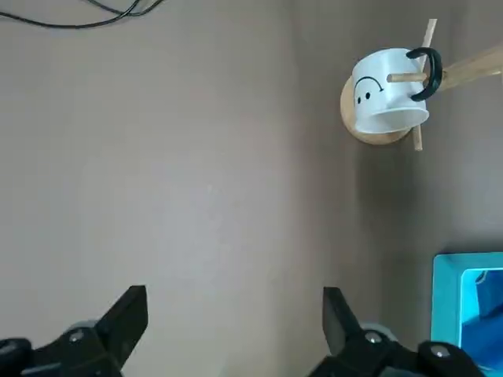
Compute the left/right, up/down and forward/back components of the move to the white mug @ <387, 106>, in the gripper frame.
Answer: Right 0.172 meters, up 0.129 meters, forward 0.244 meters.
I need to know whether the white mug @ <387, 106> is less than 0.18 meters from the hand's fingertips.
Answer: No.
